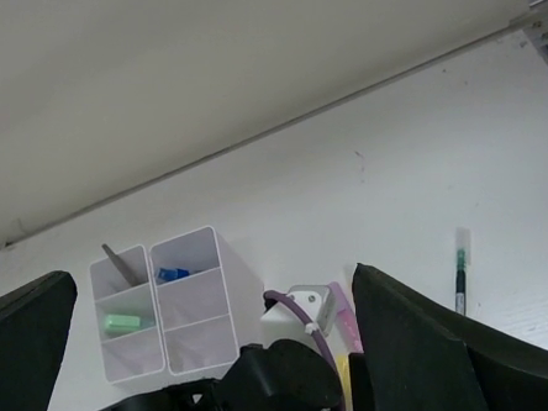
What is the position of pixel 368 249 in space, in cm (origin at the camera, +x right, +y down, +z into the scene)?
(11.6, 5.5, 62.0)

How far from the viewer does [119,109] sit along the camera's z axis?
806 mm

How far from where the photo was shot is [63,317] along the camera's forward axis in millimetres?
134

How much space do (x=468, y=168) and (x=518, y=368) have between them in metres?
0.591

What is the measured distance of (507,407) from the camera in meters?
0.069

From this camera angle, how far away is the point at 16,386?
0.338 feet

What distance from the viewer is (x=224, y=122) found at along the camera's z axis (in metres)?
0.847

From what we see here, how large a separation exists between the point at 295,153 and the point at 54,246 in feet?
1.730

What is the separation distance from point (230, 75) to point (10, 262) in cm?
62.9

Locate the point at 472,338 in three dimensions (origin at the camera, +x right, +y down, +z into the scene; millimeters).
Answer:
(35, 24, 90)

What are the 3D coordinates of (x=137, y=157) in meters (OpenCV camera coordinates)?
(-0.256, -0.090, 0.896)

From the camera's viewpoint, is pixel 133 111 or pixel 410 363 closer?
pixel 410 363

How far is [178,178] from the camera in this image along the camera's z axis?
2.910 feet

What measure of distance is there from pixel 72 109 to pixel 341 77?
0.448m

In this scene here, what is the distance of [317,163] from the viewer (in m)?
0.746

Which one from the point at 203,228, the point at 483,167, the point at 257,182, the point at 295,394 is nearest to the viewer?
the point at 295,394

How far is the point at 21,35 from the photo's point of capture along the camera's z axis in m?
0.686

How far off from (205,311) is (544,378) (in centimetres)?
58.7

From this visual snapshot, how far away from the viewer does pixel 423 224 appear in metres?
0.606

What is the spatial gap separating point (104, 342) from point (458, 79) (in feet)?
1.980

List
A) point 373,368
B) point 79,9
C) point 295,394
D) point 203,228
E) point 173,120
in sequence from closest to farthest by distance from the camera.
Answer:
1. point 373,368
2. point 295,394
3. point 203,228
4. point 79,9
5. point 173,120

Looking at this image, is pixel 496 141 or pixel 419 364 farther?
pixel 496 141

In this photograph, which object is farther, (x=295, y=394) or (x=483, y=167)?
(x=483, y=167)
